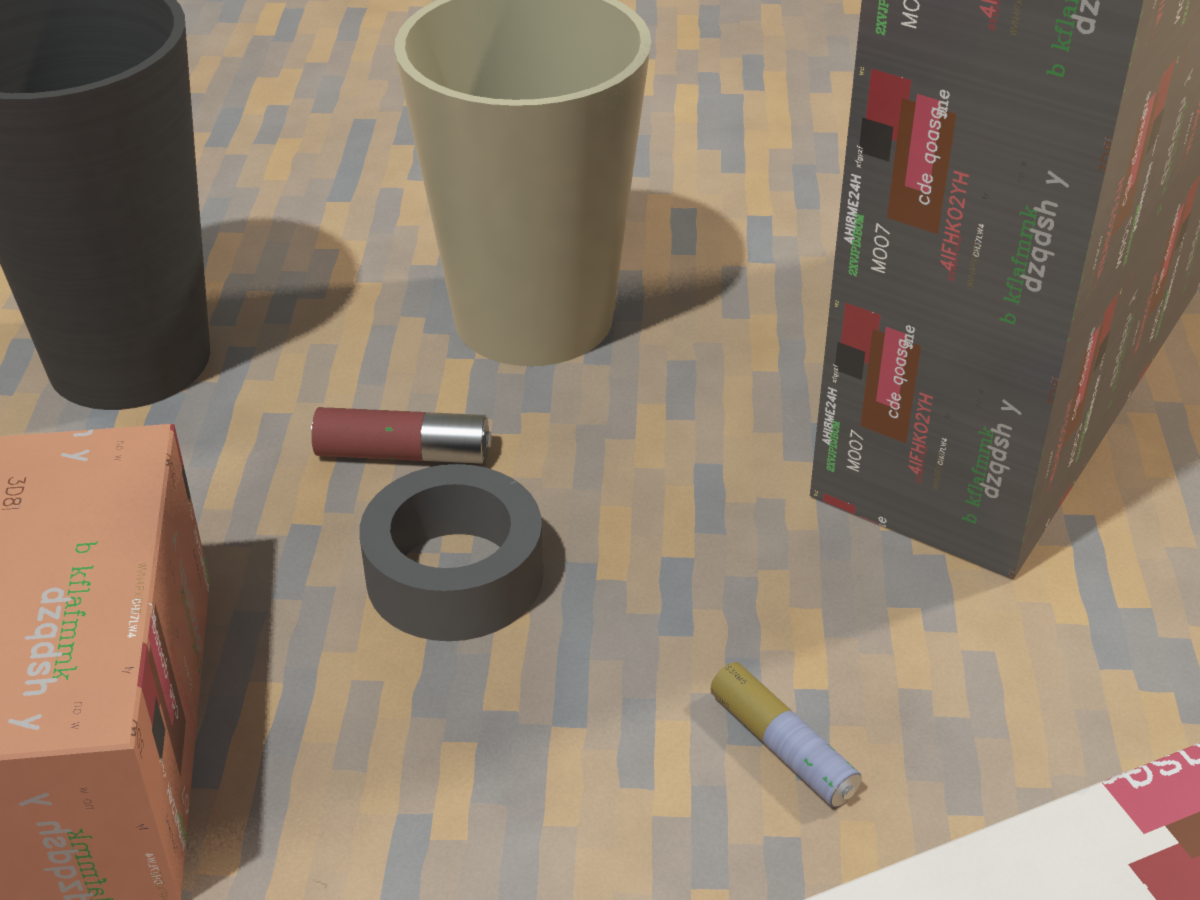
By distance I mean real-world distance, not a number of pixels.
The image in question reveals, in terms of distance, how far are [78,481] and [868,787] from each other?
20.3cm

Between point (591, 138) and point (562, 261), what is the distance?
43 millimetres

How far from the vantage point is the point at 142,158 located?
1.500 feet

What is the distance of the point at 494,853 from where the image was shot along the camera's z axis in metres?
0.39

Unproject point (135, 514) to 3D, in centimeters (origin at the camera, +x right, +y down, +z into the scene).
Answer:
(-10.9, 1.5, 39.5)

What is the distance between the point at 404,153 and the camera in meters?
0.62

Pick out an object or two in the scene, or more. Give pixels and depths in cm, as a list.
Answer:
- battery (786, 734): 40.5 cm

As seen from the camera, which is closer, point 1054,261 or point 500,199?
point 1054,261

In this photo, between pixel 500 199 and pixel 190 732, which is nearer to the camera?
pixel 190 732

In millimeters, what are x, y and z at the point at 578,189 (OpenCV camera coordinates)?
(-6, -74, 481)

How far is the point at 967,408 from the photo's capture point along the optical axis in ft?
1.41

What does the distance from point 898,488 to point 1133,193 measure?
4.01 inches

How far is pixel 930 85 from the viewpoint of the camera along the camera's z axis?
0.38 metres

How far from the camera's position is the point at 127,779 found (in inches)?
13.77

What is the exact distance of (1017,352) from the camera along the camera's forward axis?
412 mm

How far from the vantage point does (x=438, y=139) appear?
474 mm

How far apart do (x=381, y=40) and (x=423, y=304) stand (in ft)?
0.60

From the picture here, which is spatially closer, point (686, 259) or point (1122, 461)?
point (1122, 461)
